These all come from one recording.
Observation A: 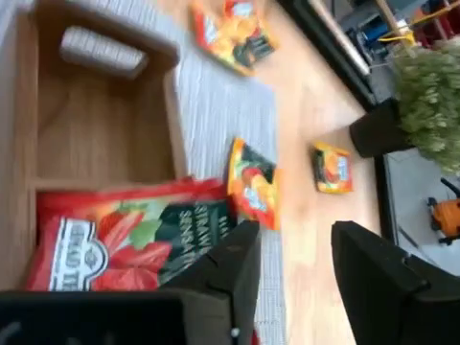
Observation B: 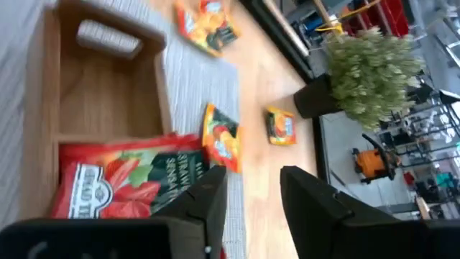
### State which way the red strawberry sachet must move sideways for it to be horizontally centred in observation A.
right

